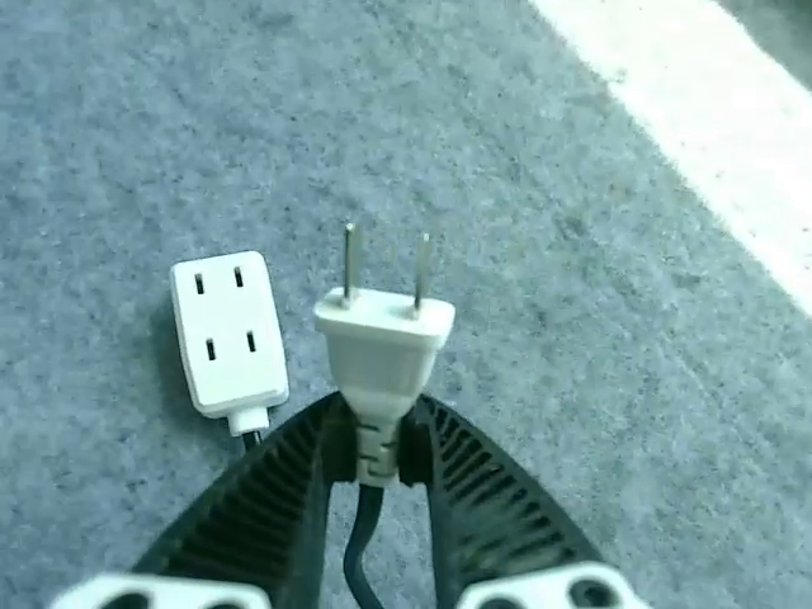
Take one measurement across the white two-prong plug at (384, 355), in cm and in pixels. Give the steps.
Real size ~ 2.1 cm
Edge pixels: (321, 332), (431, 373)
Size in pixels = sqrt((431 - 321)**2 + (373 - 332)**2) = 117 px
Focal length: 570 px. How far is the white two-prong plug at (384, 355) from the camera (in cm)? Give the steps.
Depth = focal length * real size / size in pixels = 570 * 2.1 / 117 = 10.2 cm
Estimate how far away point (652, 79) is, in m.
0.26
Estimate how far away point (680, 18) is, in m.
0.28
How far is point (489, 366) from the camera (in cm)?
20.1
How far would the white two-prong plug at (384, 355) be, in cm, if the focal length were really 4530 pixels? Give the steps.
Depth = focal length * real size / size in pixels = 4530 * 2.1 / 117 = 81.3 cm
